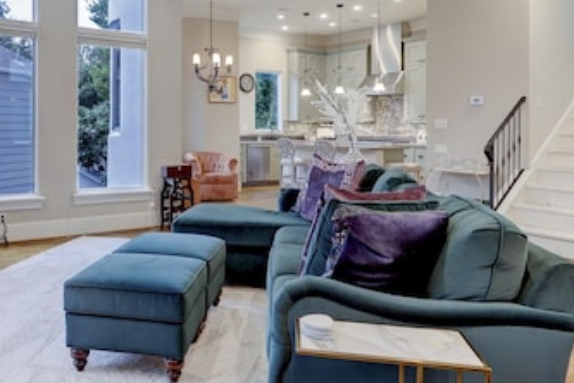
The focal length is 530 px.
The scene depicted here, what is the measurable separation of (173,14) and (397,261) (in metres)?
5.17

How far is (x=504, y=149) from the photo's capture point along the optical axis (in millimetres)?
6832

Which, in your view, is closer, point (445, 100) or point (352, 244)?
point (352, 244)

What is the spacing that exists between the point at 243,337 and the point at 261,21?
8410mm

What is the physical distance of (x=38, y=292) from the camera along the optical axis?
3704 mm

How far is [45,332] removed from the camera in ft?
9.93

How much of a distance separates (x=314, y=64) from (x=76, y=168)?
7.71 meters

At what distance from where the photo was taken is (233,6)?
9056mm

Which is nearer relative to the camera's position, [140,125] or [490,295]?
[490,295]

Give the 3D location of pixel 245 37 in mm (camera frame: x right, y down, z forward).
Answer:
(-899, -3298, 11067)

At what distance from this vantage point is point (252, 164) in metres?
11.1

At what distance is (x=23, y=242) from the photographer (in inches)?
207

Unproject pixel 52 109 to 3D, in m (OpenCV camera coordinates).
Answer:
(-2.57, -0.89, 5.41)

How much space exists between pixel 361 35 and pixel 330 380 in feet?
34.9

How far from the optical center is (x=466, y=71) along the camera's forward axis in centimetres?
702

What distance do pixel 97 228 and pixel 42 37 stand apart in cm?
226

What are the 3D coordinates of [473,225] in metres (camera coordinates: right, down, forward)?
(0.64, 0.11, 2.08)

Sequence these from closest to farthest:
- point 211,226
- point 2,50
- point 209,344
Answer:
point 209,344 → point 211,226 → point 2,50

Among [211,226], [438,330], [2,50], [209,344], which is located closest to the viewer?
[438,330]

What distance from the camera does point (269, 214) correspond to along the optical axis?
432cm

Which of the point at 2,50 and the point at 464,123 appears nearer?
the point at 2,50

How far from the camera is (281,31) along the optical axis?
1157 cm

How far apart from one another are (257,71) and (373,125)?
106 inches
